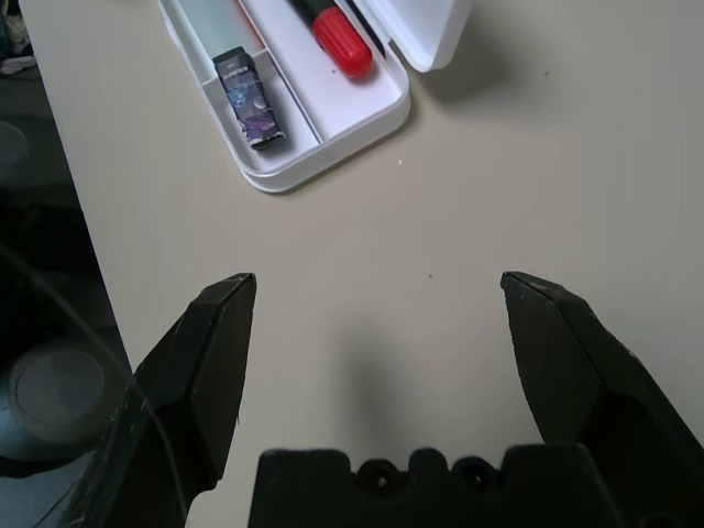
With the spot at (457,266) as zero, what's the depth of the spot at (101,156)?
41 mm
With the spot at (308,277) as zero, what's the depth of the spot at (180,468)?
-105 mm
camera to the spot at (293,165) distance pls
187 mm
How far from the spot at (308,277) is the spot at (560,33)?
161 mm
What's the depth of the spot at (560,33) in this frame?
197 mm
